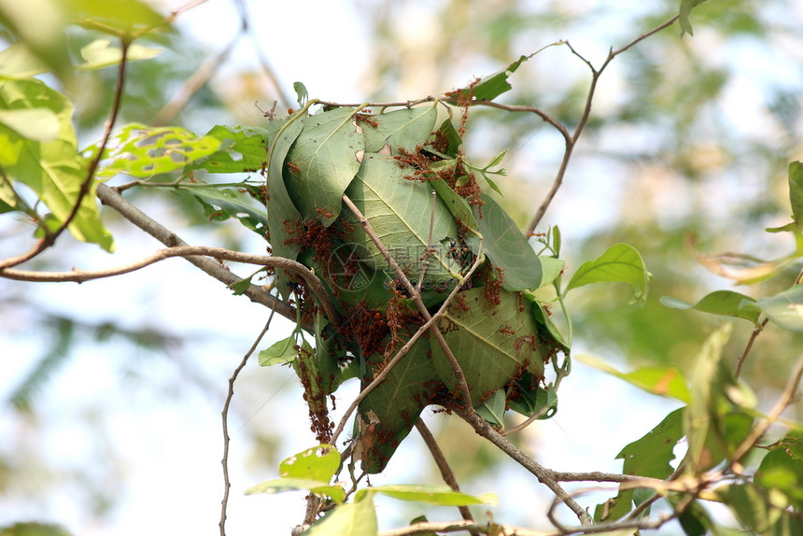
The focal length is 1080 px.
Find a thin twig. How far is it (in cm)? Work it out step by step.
Location: (584, 119)
Endpoints: (525, 233), (676, 15)
Span in the image = √((676 - 525)² + (233 - 15)²) = 265 px
Physical span ≈ 13.8 cm
Distance from the camera = focal length · physical span / span in the image = 1080 · 13.8 / 265 = 56.2 cm
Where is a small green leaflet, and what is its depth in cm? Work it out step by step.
Location: (427, 495)
Endpoints: (358, 489), (498, 500)
Span in the image = √((498 - 358)² + (500 - 489)²) = 140 px
Physical span ≈ 5.0 cm
Distance from the camera = focal length · physical span / span in the image = 1080 · 5.0 / 140 = 38.6 cm
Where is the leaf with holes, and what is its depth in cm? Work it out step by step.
Location: (152, 150)
Endpoints: (89, 149), (219, 142)
Span in the image = √((219 - 89)² + (149 - 142)²) = 130 px
Physical span ≈ 5.5 cm
Distance from the camera = focal length · physical span / span in the image = 1080 · 5.5 / 130 = 45.7 cm
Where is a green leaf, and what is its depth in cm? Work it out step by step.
Location: (281, 194)
Endpoints: (283, 119), (283, 297)
Span in the image = 297 - 119 = 178 px
Physical span ≈ 7.8 cm
Distance from the camera = focal length · physical span / span in the image = 1080 · 7.8 / 178 = 47.3 cm
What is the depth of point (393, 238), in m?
0.464
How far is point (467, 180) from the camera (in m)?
0.478
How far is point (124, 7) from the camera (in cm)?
28.3
